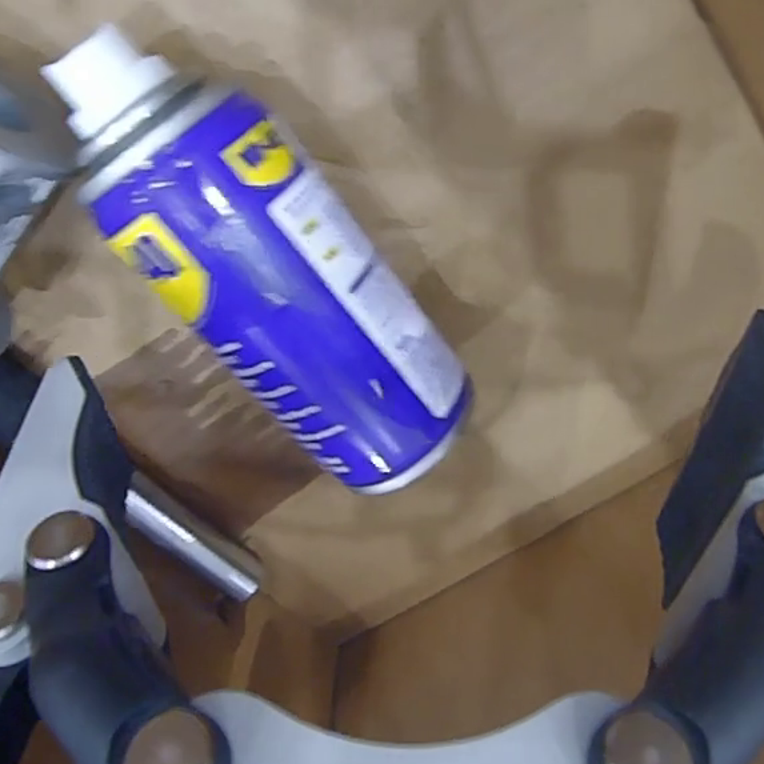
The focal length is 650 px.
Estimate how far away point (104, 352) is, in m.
0.188
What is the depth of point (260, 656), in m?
0.220
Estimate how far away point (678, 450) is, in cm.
21.1
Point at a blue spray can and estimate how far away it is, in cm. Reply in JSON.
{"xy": [195, 183], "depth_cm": 12.5}
